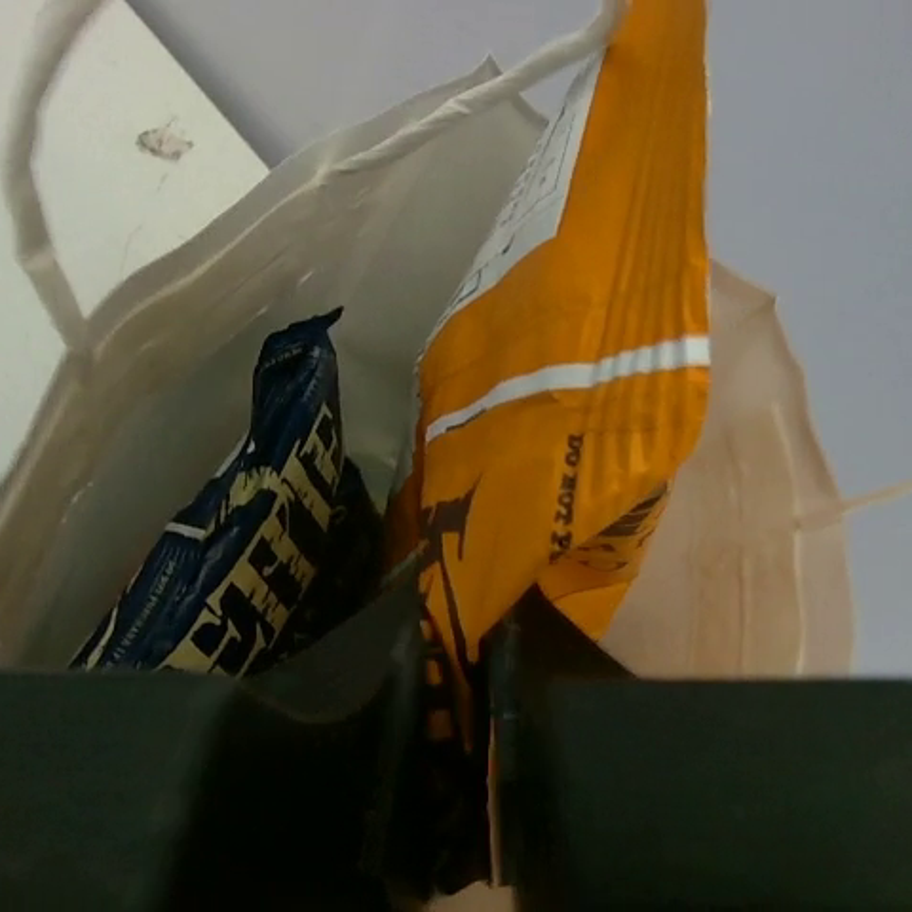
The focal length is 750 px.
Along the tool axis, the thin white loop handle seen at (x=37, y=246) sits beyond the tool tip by 25.8 centimetres.
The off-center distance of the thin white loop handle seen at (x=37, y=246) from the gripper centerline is 24.6 centimetres to the left.
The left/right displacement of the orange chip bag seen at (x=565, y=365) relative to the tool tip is 1.4 centimetres to the right.
